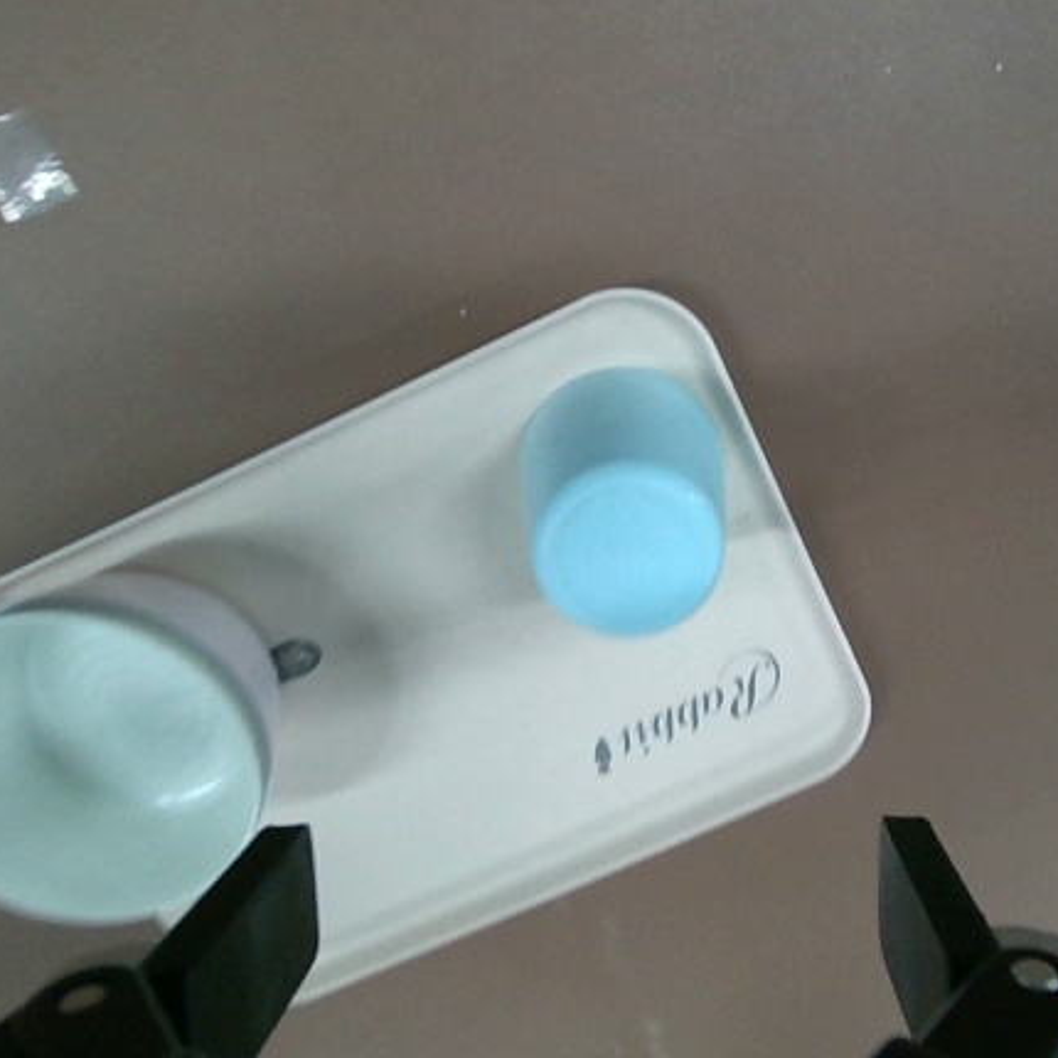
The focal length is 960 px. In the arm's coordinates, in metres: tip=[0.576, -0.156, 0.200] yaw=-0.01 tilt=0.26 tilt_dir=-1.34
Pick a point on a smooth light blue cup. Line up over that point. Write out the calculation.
Smooth light blue cup: at (623, 461)
Going straight down, the gripper lands at: (599, 560)
Gap right in the picture ≈ 0.008 m
Gap up in the picture ≈ 0.027 m
Picture right, in the arm's axes = (cos(yaw), sin(yaw)) = (cos(-0.01), sin(-0.01)) = (1.000, -0.010)
Picture up, in the arm's axes = (-sin(yaw), cos(yaw)) = (0.010, 1.000)
Move = gap right × picture right + gap up × picture up = 0.008 × (1.000, -0.010) + 0.027 × (0.010, 1.000) = (0.008, 0.027) m
Target = tip + move = (0.576, -0.156) + (0.008, 0.027) = (0.584, -0.129) m
Distance to move = √(0.008² + 0.027²) = 0.028 m
Lined up already (within 0.02 m)? 0.028 ≥ 0.02, so no
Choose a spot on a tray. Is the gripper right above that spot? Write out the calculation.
Tray: at (483, 756)
Going straight down, the gripper lands at: (599, 560)
Gap right in the picture ≈ -0.052 m
Gap up in the picture ≈ -0.124 m
Picture right, in the arm's axes = (cos(yaw), sin(yaw)) = (cos(-0.01), sin(-0.01)) = (1.000, -0.010)
Picture up, in the arm's axes = (-sin(yaw), cos(yaw)) = (0.010, 1.000)
Move = gap right × picture right + gap up × picture up = -0.052 × (1.000, -0.010) + (-0.124) × (0.010, 1.000) = (-0.053, -0.123) m
Target = tip + move = (0.576, -0.156) + (-0.053, -0.123) = (0.523, -0.279) m
Distance to move = √((-0.053)² + (-0.123)²) = 0.134 m
Lined up (within 0.02 m)? 0.134 ≥ 0.02, so no
